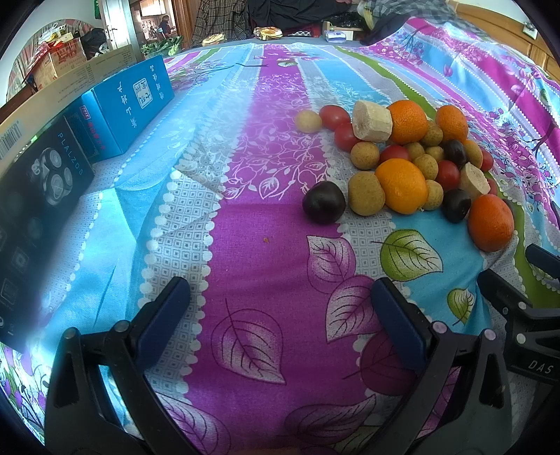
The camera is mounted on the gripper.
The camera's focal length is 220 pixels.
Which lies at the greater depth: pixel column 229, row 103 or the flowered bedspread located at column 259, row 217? pixel column 229, row 103
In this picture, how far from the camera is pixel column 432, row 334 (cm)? approx. 5.5 cm
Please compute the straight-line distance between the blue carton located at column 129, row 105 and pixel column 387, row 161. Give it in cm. approx. 26.5 cm
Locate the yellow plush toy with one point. yellow plush toy not found
